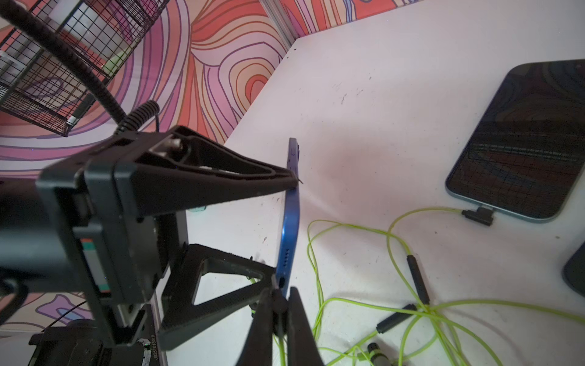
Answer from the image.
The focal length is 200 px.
Q1. Length of the straight line joining the little oval port at <282, 281> and the small dark plug at <279, 312>?
A1. Approx. 1.2 in.

Q2. Depth check: is the small dark plug at <279, 312> in front of the little oval port at <282, 281> from the camera's point of view? Yes or no?
A2. Yes.

Q3. I wonder if the spot at pixel <55, 346> is further away from the camera than the spot at pixel <261, 165>. Yes or no?
A3. Yes.

Q4. Between the spot at pixel <150, 162> and the spot at pixel <435, 218>, which is at greater depth?
A4. The spot at pixel <435, 218>.

Q5. How far away from the viewer does the spot at pixel <217, 199> sit?
A5. Approx. 3.8 in.

Q6. Could you estimate how far the spot at pixel <296, 94> is from the camera?
A6. Approx. 18.5 in.

Q7. Find the distance between the spot at pixel <353, 81> and the camera.
A7. Approx. 14.7 in.

Q8. Next, the distance between the spot at pixel <217, 199> and the spot at pixel <150, 162>.
A8. Approx. 1.2 in.

